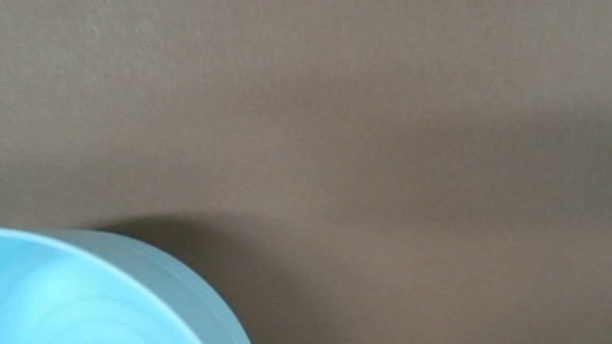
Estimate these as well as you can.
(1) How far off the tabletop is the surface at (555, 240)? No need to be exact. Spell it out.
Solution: zero centimetres
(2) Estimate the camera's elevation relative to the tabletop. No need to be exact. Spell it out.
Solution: seventeen centimetres
